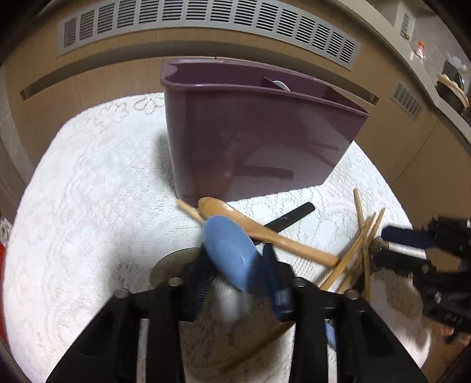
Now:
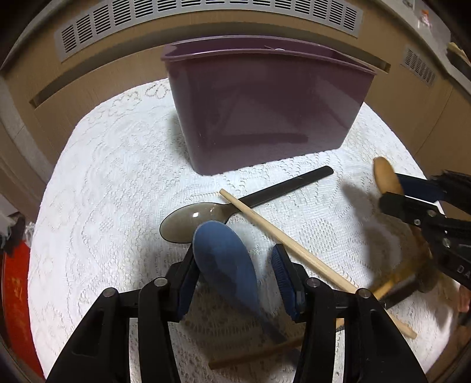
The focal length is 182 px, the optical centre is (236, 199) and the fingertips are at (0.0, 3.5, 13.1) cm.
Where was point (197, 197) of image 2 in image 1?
[180, 230]
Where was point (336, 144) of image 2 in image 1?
[319, 180]
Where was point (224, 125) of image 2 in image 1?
[214, 158]
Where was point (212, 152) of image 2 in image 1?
[199, 183]
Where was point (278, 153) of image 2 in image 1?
[263, 188]
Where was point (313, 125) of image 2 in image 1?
[300, 161]
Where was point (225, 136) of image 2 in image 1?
[214, 168]
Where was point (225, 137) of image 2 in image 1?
[213, 168]
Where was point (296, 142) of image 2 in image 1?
[282, 177]
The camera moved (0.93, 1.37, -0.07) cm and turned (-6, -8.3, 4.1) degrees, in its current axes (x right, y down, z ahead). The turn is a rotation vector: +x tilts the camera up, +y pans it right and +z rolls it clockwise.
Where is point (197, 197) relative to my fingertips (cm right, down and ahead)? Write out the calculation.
In image 1: (180, 230)
Lens distortion: small
Without the rotation = (180, 230) rotated by (6, 8.3, -4.1) degrees = (210, 213)
Disparity in y = 213 − 197 = 16 px
Pixels from centre = 213 − 199 = 14 px
Depth = (focal length × move down − pixels from centre × move ahead) ÷ disparity = (182 × 1.37 − 14 × (-0.07)) ÷ 16 = (249.34 − (-0.98)) ÷ 16 = 250.32 ÷ 16 = 15.6 cm
Right of the camera = (x − centre x) × depth ÷ focal length = (197 − 236) × 15.6 ÷ 182 = -3.3 cm
Down from the camera = (y − centre y) × depth ÷ focal length = (197 − 199) × 15.6 ÷ 182 = -0.2 cm
Offset = (right, down, depth) − fingertips = (-3.3, -0.2, 15.6) − (0.0, 3.5, 13.1) = (-3.3, -3.7, 2.5) cm
Between the fingers? no
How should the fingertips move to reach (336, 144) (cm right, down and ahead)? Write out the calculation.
In image 1: (319, 180)
Lens distortion: too large to triangulate
Depth ≈ 17.8 cm
Right of the camera ≈ 11.4 cm
Down from the camera ≈ -6.2 cm
Offset = (right, down, depth) − fingertips = (11.4, -6.2, 17.8) − (0.0, 3.5, 13.1) = (11.4, -9.7, 4.7) cm
Between the fingers? no
